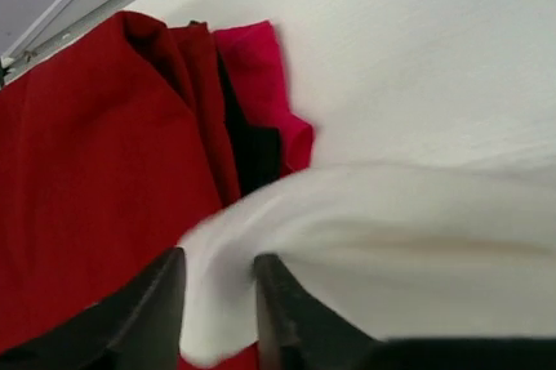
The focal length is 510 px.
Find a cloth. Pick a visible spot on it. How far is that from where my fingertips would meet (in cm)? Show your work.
Where the fingertips would meet: at (220, 258), depth ≈ 14.9 cm
Cloth: at (250, 50), depth ≈ 30.0 cm
Ahead = object depth - fingertip depth = 30.0 - 14.9 = 15.1 cm
Right of the fingertips ≈ 1.3 cm
Down from the fingertips ≈ -10.7 cm
Straight-line distance = sqrt(ahead^2 + right^2 + down^2) = sqrt(15.1^2 + 1.3^2 + (-10.7)^2) = 18.6 cm
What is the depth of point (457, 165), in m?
0.259
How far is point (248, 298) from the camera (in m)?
0.181
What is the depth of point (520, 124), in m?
0.245
